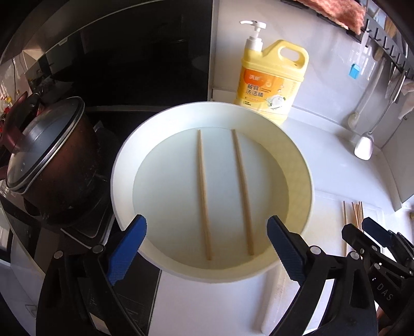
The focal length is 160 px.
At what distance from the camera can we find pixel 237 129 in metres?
0.308

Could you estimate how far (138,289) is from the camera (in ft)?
0.562

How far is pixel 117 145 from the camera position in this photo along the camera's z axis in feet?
0.855

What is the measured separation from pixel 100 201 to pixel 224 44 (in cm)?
41.6

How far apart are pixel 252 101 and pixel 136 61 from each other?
28.9 centimetres

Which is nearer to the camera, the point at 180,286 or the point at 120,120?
the point at 180,286

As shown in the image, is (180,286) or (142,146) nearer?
(180,286)

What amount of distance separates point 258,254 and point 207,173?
0.487 ft

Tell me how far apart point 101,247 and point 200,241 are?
15.1 cm

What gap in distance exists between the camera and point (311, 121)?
0.390m

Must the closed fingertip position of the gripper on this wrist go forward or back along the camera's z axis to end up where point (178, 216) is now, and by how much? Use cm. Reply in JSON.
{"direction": "forward", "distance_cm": 8.6}

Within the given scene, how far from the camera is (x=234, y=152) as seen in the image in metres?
0.284

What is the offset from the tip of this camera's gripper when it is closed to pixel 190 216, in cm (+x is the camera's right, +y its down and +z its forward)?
(-2.3, 2.6, 8.7)

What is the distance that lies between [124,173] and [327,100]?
531 millimetres

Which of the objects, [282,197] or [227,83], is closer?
[282,197]

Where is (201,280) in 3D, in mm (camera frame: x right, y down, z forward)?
(-5, 102, 125)

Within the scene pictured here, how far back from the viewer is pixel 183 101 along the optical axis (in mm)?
362

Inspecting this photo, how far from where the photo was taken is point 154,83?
1.073 feet

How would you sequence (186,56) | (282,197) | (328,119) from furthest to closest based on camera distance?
(328,119)
(186,56)
(282,197)

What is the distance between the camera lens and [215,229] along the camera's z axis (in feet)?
0.683

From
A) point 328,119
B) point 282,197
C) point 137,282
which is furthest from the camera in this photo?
point 328,119

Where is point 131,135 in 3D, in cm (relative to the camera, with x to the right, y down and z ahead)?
(-11.7, -5.9, 22.2)

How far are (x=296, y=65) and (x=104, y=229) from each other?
0.474m

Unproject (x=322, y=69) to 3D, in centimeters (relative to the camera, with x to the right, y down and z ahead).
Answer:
(29.8, -26.9, 26.0)

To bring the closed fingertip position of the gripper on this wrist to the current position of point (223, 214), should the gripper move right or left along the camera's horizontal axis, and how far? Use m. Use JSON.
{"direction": "right", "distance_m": 0.023}

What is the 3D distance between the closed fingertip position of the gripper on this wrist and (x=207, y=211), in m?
0.094

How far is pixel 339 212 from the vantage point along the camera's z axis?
23.4 cm
